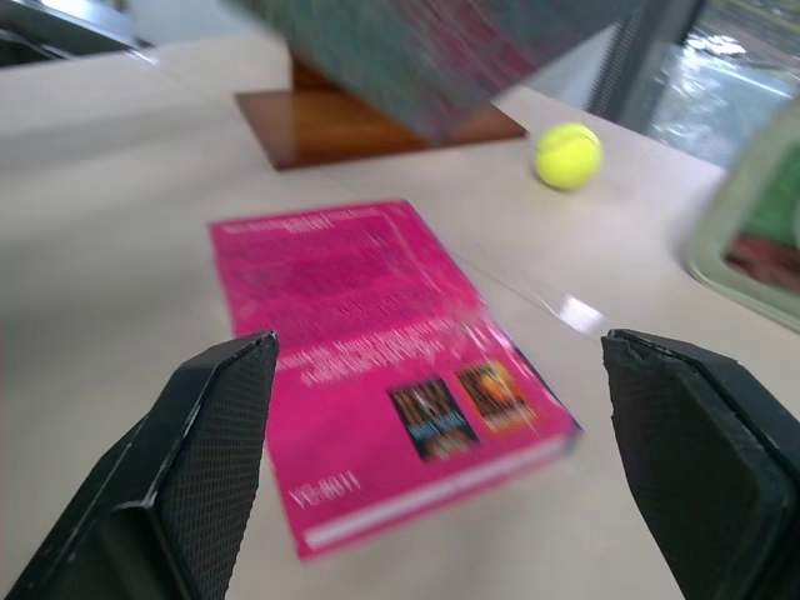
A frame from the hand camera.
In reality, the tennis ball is 61 mm wide.
